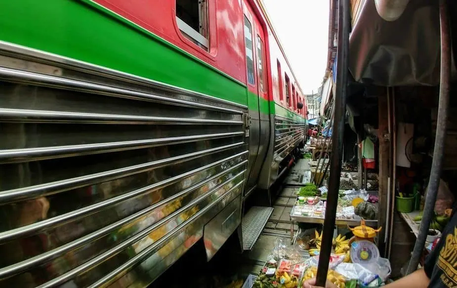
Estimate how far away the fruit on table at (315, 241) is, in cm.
366.0
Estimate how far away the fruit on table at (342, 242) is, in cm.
334.8
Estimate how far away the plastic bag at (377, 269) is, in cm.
260.9
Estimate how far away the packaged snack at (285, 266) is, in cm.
295.3
